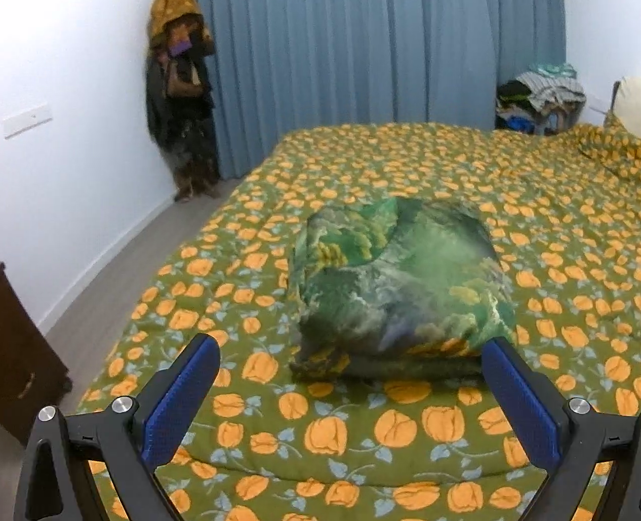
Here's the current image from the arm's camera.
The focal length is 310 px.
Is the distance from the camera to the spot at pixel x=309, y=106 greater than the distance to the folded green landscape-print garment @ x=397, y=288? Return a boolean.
true
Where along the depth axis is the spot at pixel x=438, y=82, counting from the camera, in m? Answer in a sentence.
I'd say 1.70 m.
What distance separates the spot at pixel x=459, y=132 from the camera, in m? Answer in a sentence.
That's 1.27 m.
